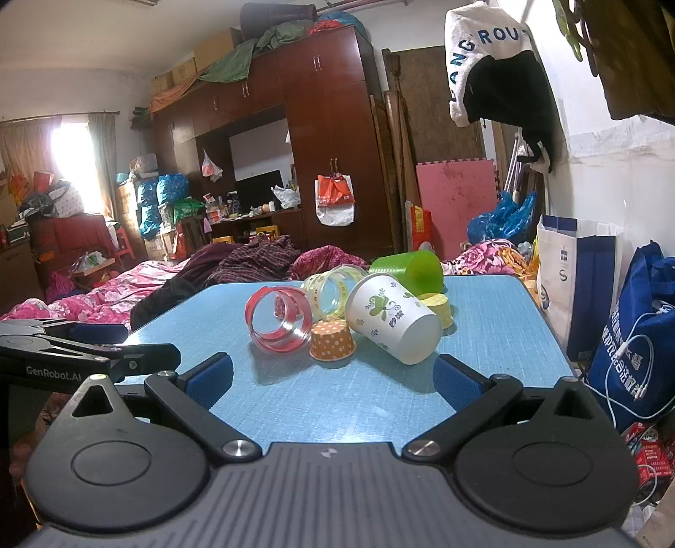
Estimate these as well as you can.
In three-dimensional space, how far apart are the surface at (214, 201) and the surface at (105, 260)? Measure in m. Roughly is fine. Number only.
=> 1.3
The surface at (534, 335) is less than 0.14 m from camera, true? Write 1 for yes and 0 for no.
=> 0
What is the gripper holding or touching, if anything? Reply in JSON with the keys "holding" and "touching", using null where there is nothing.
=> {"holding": null, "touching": null}
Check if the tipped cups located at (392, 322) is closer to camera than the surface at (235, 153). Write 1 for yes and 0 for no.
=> 1
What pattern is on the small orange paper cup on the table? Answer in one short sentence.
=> It has white polka dots.
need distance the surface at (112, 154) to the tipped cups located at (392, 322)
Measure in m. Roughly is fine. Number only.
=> 4.4
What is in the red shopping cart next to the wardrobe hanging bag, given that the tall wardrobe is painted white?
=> The wardrobe is dark brown, not white, and no shopping cart is visible.
